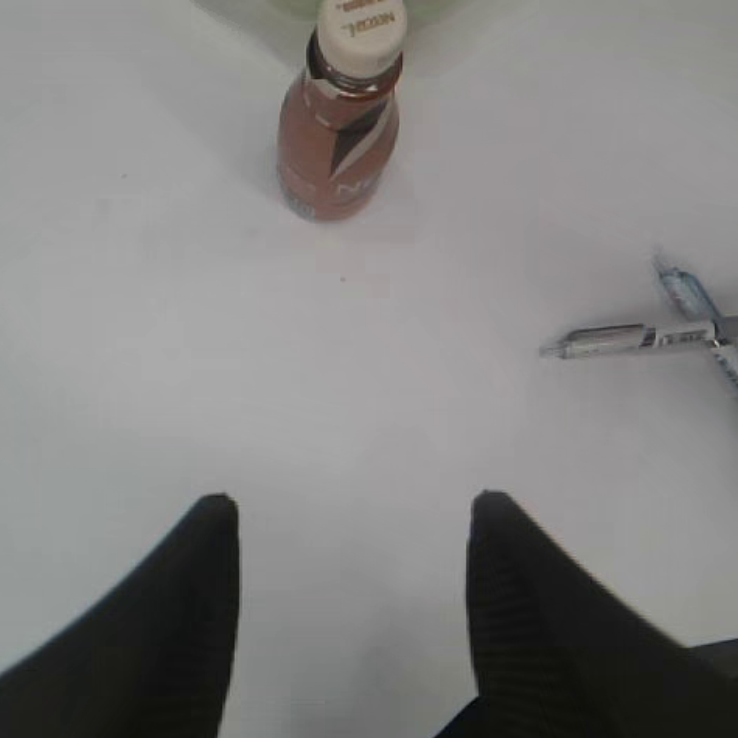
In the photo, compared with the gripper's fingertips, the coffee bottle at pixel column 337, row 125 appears higher.
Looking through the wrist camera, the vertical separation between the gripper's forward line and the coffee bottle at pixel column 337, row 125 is 4 centimetres up.
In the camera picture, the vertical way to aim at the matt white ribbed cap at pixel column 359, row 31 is up.
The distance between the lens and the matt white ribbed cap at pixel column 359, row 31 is 27 centimetres.
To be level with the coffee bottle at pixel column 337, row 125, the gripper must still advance 23 centimetres.
